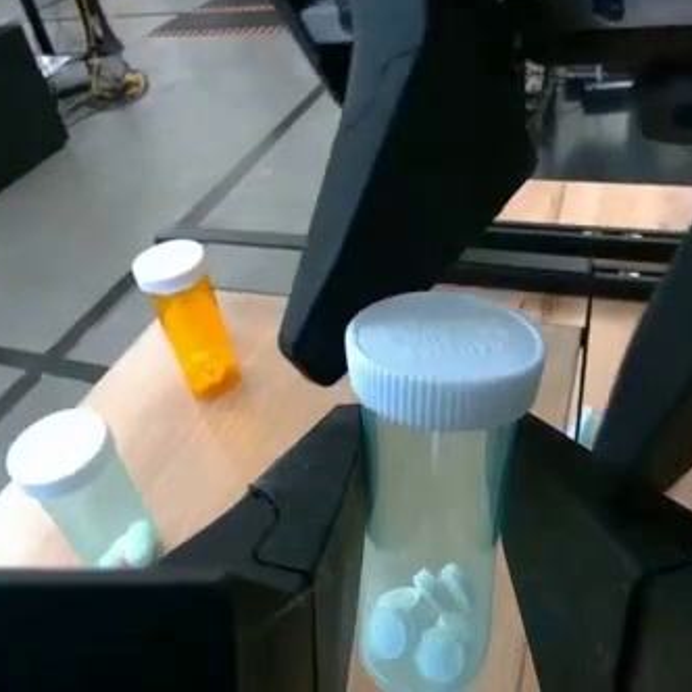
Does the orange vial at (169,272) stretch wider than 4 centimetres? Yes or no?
no
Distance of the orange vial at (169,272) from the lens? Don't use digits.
twenty-five centimetres
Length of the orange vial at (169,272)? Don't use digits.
six centimetres
